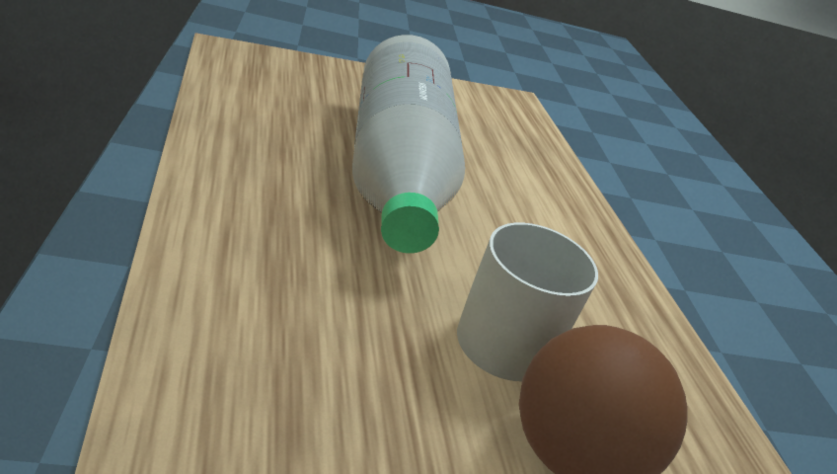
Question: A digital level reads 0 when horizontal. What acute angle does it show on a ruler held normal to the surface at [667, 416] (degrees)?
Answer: 41 degrees.

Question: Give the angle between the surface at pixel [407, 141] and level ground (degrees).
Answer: 31 degrees.

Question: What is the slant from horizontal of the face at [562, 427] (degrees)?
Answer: 77 degrees.

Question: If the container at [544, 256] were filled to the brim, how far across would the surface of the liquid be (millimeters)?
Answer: 50 mm.

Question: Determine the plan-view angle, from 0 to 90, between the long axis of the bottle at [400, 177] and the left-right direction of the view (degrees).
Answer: 89 degrees.

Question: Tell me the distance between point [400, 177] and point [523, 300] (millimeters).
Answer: 103 mm.

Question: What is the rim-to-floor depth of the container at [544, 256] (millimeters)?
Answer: 49 mm.

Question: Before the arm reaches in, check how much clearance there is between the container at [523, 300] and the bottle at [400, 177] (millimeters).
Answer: 29 mm.

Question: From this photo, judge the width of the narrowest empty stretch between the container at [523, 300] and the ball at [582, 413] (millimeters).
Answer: 8 mm.

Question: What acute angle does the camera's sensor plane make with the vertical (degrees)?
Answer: 34 degrees.

